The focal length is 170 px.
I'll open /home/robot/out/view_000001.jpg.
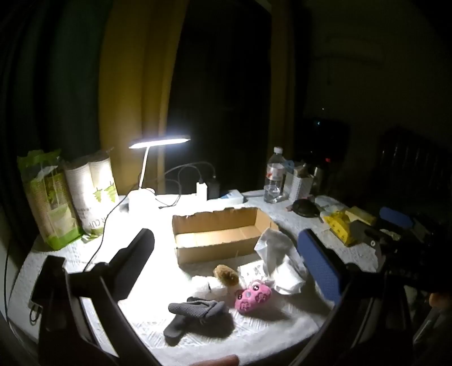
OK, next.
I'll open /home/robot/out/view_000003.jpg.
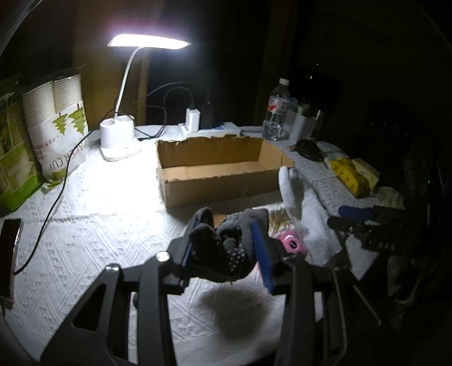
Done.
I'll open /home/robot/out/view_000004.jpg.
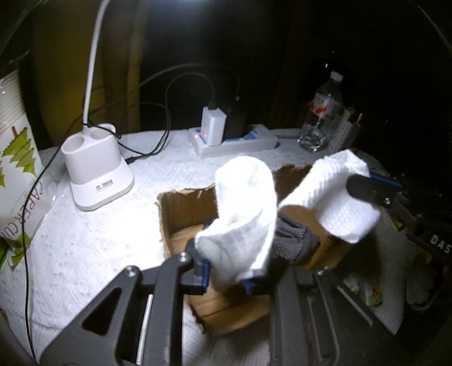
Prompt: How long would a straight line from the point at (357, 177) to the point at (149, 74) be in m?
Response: approx. 0.479 m

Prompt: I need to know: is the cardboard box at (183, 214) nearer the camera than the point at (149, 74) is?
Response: yes

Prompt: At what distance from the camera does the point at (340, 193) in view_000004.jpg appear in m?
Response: approx. 0.114 m

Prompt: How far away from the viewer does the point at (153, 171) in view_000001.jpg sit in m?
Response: approx. 0.714 m

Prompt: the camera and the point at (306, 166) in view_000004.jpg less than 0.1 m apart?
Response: no

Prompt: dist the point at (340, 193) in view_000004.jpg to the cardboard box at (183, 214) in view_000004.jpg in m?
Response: approx. 0.154 m

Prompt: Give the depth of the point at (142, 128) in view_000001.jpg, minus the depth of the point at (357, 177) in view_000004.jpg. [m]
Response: 0.503 m

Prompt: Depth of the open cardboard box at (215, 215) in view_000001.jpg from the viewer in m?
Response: approx. 0.483 m

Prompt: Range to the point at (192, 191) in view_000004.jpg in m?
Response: approx. 0.168 m

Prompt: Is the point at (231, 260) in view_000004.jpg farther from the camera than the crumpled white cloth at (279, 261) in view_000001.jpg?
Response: no

